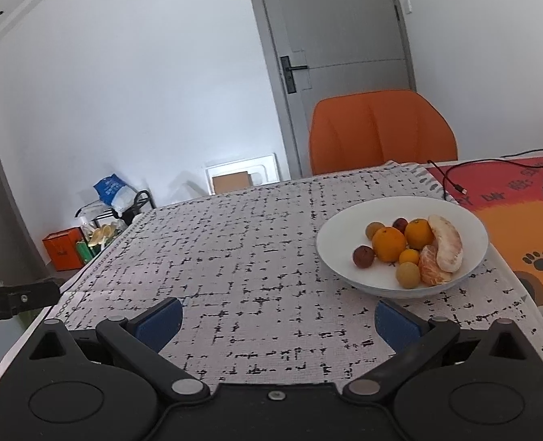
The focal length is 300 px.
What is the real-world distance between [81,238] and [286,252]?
89.46 inches

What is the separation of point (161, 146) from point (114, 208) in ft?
1.728

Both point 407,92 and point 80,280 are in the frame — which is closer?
point 80,280

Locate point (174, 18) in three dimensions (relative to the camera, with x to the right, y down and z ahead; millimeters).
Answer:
(-614, -1273, 1519)

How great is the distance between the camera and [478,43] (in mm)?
803

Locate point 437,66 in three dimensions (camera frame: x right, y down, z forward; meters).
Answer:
(0.841, -0.797, 1.231)

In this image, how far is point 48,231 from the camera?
2.266 m

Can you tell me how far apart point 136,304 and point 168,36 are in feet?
5.962

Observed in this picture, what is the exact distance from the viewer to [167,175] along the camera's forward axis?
1.988 metres

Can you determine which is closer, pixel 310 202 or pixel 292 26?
pixel 310 202

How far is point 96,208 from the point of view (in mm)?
1945

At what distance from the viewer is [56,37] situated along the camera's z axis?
1.530m

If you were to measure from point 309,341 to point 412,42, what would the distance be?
1.826 metres

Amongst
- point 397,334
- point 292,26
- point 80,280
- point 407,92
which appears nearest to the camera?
point 397,334

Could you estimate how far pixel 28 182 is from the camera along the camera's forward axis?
2.064 metres

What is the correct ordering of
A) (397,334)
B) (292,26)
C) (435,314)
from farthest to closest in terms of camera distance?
(292,26) > (435,314) > (397,334)

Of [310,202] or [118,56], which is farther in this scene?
[118,56]

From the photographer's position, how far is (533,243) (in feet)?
0.953

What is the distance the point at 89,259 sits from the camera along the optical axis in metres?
2.057

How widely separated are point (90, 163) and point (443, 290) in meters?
2.378

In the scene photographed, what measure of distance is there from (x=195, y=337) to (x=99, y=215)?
6.735 feet

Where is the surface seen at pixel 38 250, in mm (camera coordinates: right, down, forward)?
(-2187, 266, 2205)

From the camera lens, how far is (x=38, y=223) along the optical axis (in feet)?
7.224
